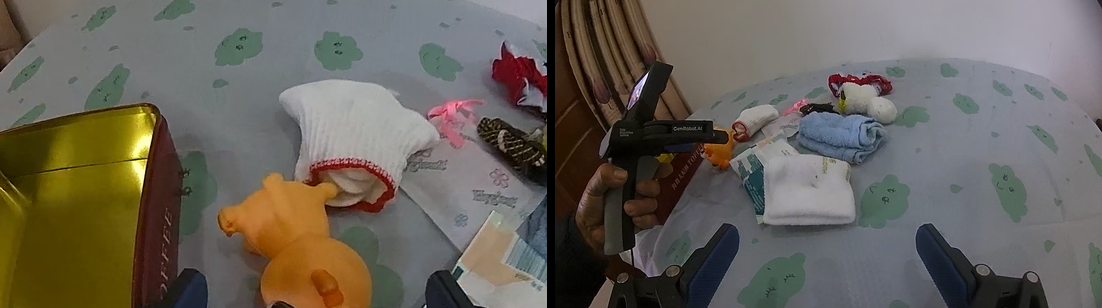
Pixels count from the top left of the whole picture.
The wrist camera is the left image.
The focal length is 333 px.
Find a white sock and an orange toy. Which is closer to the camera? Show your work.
White sock: pixel (359, 130), depth ≈ 18.0 cm
Orange toy: pixel (305, 266), depth ≈ 11.9 cm
Compare the depths: 11.9 < 18.0
Closer to the camera: orange toy
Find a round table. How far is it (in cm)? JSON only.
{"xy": [266, 34], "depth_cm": 29.9}
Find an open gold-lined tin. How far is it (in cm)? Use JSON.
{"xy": [30, 217], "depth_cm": 17.5}
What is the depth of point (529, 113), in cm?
24.8
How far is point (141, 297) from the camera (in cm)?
11.3
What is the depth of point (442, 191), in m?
0.187
